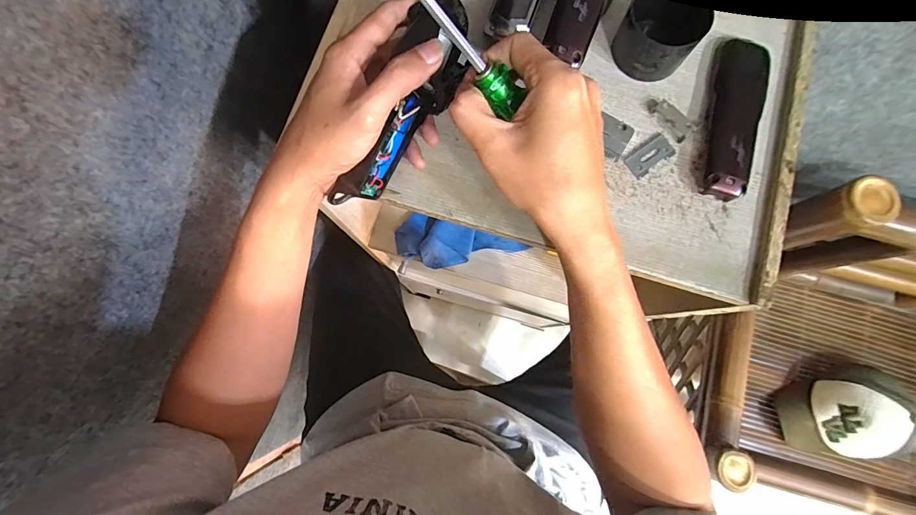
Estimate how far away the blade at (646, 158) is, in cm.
32.5
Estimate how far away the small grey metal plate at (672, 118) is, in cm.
32.8
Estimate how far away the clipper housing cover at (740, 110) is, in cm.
32.7
